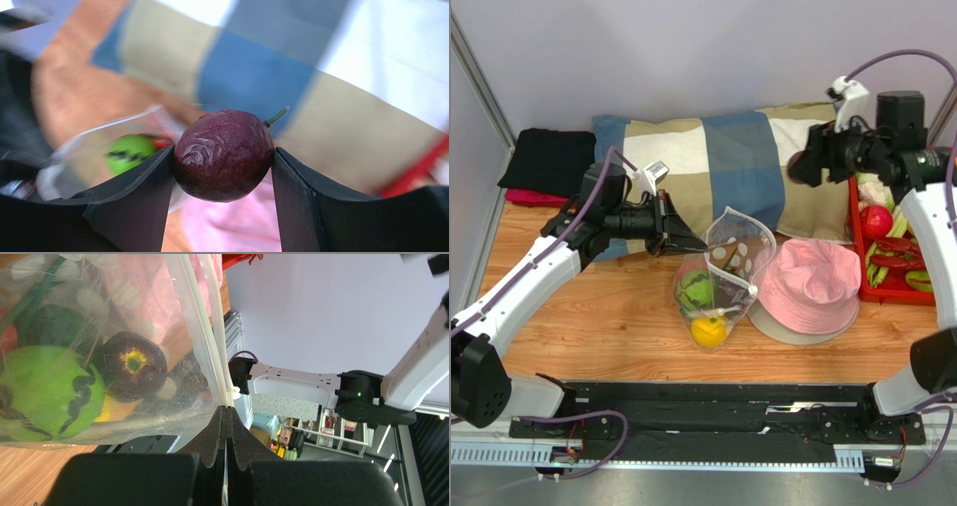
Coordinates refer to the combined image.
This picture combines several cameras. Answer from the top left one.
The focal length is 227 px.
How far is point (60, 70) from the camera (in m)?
0.63
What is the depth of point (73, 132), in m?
0.58
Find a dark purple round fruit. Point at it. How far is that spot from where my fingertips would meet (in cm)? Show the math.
Where the fingertips would meet: at (220, 151), depth: about 14.9 cm
Dark purple round fruit: at (224, 154), depth: about 11.9 cm
Forward = object depth - fingertip depth = 11.9 - 14.9 = -3.0 cm
Right of the fingertips: about 0.2 cm
Down from the fingertips: about -0.2 cm
Total distance = sqrt(forward^2 + right^2 + down^2) = sqrt((-3.0)^2 + 0.2^2 + (-0.2)^2) = 3.0 cm
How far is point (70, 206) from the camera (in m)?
0.05
